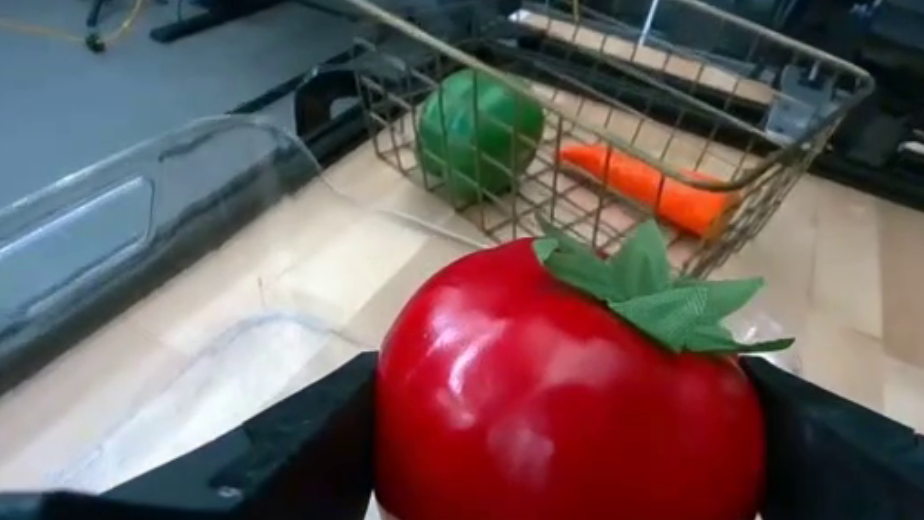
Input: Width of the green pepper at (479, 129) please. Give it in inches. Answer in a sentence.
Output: The span of the green pepper at (479, 129) from edge to edge is 3 inches.
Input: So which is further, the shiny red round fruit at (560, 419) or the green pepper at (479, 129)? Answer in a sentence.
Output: As for the shiny red round fruit at (560, 419) and the green pepper at (479, 129), the farther away is the green pepper.
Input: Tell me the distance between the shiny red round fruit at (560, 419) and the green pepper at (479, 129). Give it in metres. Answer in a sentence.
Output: The direct distance between the shiny red round fruit at (560, 419) and the green pepper at (479, 129) works out to 0.31 metres.
